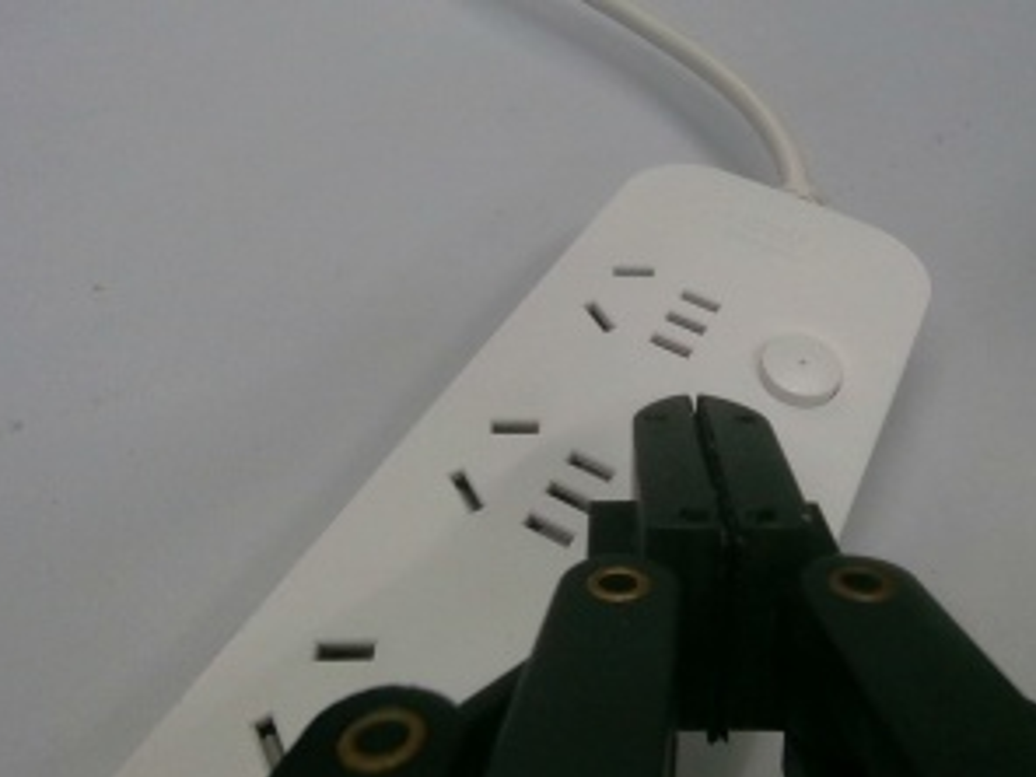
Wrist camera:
- Across, is the round button bigger than 1 inch?
= No
